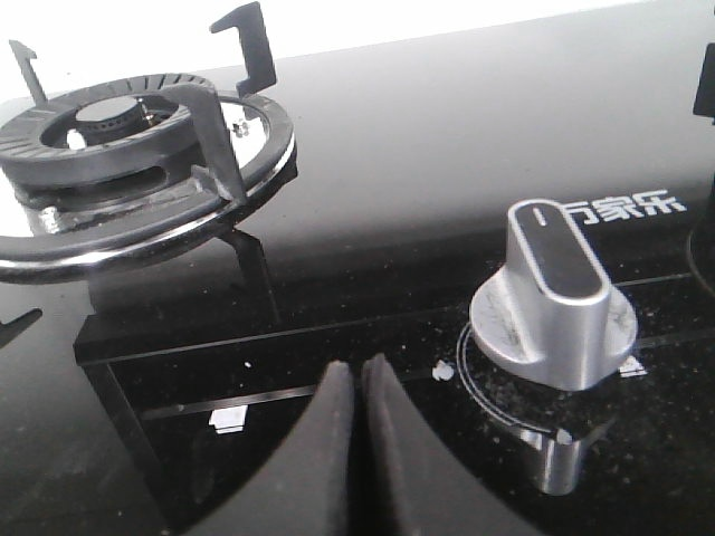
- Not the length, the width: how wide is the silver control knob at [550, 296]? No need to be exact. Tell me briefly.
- The width of the silver control knob at [550, 296] is 0.04 m.
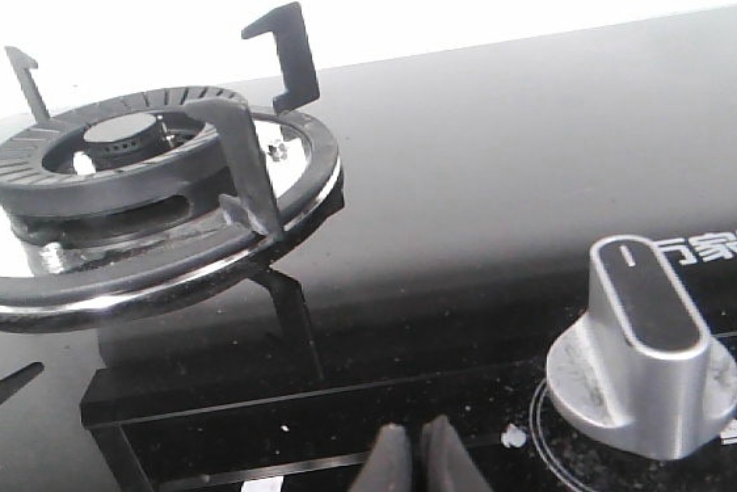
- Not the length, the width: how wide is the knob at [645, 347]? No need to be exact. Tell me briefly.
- The width of the knob at [645, 347] is 0.04 m.
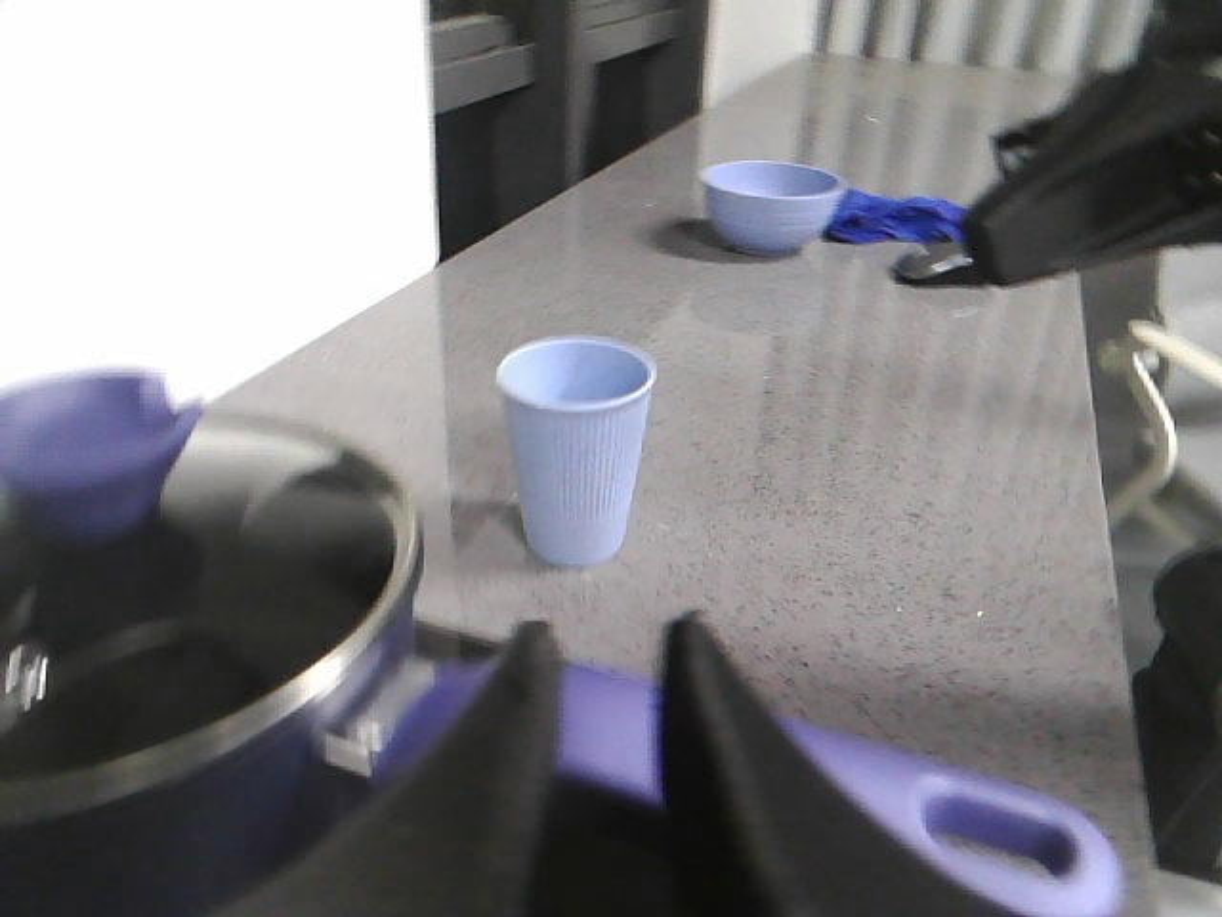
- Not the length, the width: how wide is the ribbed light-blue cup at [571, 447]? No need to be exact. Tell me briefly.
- The width of the ribbed light-blue cup at [571, 447] is 0.07 m.
